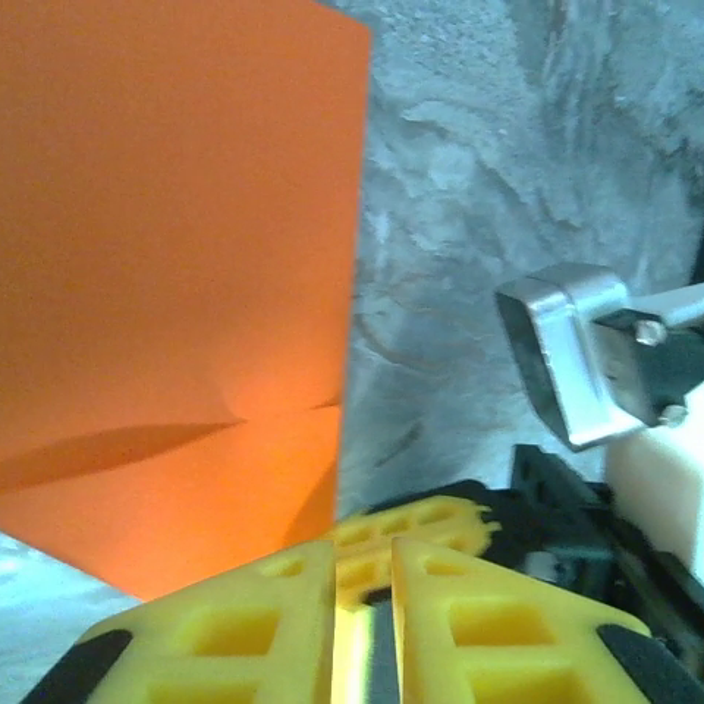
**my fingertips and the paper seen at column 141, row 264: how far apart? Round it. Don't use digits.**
Eight centimetres

